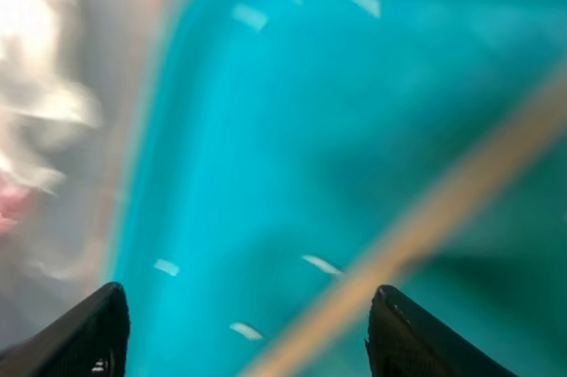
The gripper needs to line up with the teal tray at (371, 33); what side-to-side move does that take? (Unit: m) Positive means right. 0.04
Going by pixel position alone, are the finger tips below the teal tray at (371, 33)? yes
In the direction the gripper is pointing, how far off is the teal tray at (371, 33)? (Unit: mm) 61
